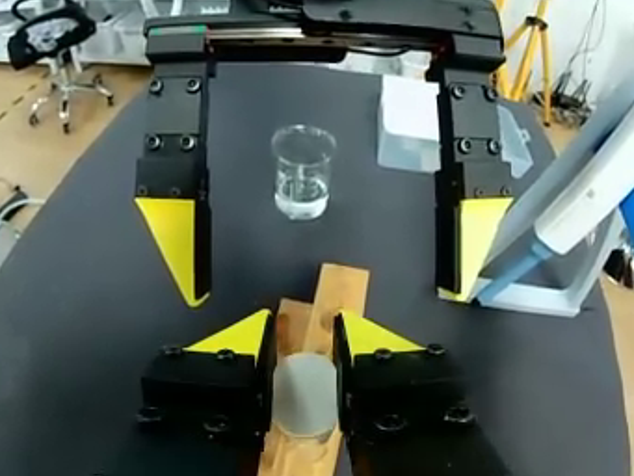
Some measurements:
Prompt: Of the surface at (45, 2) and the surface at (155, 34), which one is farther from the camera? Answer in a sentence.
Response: Between the surface at (155, 34) and the surface at (45, 2), the object deeper in the scene is the surface at (45, 2).

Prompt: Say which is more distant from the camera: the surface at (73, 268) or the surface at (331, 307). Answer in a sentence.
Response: Of the surface at (73, 268) and the surface at (331, 307), the more remote from the camera is the surface at (73, 268).

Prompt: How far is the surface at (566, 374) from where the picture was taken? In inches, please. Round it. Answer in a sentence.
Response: The photo places the surface at (566, 374) at a depth of 13 in.

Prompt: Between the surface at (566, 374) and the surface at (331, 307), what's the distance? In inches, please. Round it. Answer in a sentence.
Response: The distance from the surface at (566, 374) to the surface at (331, 307) is 10 in.

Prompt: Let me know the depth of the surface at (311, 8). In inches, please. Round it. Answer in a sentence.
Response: Measured from the camera, the surface at (311, 8) is 4 in away.

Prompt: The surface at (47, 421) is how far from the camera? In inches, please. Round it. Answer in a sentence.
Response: Looking through the camera, the surface at (47, 421) is about 10 in away.

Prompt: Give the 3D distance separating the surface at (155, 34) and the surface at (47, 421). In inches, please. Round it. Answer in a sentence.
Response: The actual distance between the surface at (155, 34) and the surface at (47, 421) is close to 13 in.

